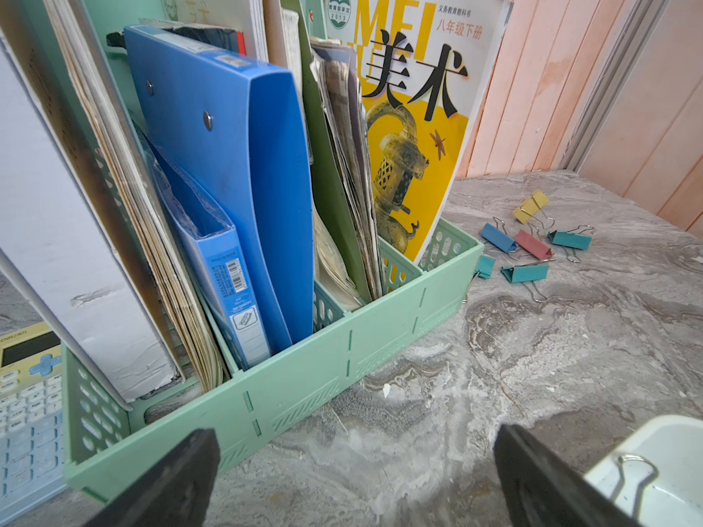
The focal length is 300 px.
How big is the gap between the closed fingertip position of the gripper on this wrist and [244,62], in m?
0.138

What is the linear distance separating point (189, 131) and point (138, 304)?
0.113m

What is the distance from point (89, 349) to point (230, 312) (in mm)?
107

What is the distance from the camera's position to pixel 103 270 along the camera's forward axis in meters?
0.176

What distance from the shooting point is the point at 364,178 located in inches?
7.93

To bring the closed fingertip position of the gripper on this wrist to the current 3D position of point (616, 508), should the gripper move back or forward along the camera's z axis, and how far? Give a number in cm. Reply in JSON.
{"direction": "back", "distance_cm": 3.5}

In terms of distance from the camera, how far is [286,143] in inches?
5.70

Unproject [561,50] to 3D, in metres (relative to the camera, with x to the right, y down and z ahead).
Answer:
(0.404, -0.382, 0.566)

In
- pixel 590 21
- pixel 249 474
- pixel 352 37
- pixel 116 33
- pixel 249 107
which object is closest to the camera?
pixel 249 107

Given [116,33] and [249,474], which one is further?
[116,33]

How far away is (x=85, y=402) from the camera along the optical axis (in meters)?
0.178

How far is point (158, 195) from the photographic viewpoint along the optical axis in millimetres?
174

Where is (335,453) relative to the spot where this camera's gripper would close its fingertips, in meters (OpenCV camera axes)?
(-0.014, 0.084, 0.129)

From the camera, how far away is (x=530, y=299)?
14.09 inches

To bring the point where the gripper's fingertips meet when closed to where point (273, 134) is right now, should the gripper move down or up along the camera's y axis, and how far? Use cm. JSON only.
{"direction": "up", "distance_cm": 11.1}

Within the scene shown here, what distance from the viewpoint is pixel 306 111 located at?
18.5 cm

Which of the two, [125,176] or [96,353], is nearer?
[125,176]

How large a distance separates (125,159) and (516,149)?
29.09 inches

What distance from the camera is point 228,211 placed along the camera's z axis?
0.511 ft

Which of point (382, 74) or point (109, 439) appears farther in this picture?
point (382, 74)

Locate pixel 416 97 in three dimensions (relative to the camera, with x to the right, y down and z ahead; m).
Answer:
(0.060, -0.141, 0.271)

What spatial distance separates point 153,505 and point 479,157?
72.1 centimetres

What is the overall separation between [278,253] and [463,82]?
0.632 feet

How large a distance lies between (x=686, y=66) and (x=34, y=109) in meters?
0.856

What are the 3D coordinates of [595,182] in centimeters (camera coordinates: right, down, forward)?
(55.9, -17.2, 66.8)

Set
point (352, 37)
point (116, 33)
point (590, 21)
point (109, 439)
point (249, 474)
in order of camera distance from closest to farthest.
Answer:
point (109, 439) → point (249, 474) → point (116, 33) → point (352, 37) → point (590, 21)

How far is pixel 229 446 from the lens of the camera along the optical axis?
0.195 m
